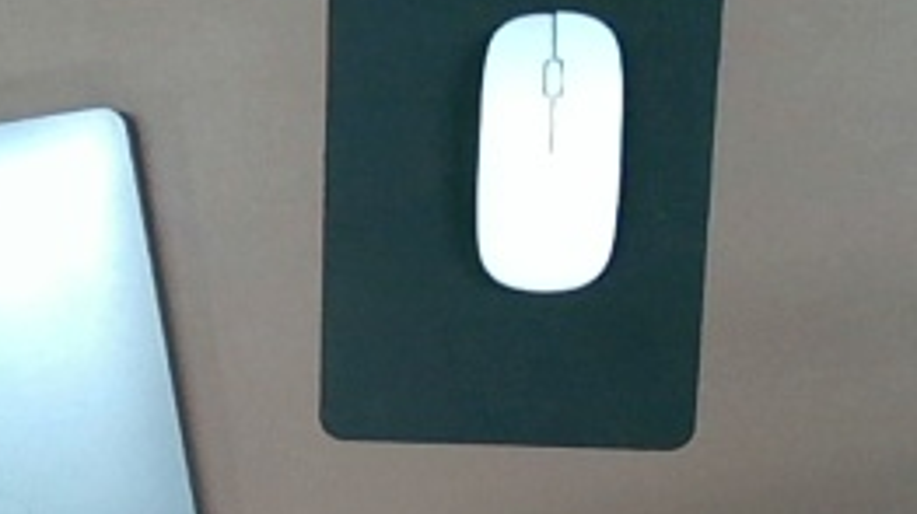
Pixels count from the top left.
Give the true size of the mouse at pixel (551, 96) along its longest axis. Answer in mm.
Answer: Around 113 mm
What's the grasp width for the mouse at pixel (551, 96)? Answer in mm.
Answer: Around 58 mm
What's the depth to the mouse at pixel (551, 96)? Answer in mm.
Answer: Around 551 mm
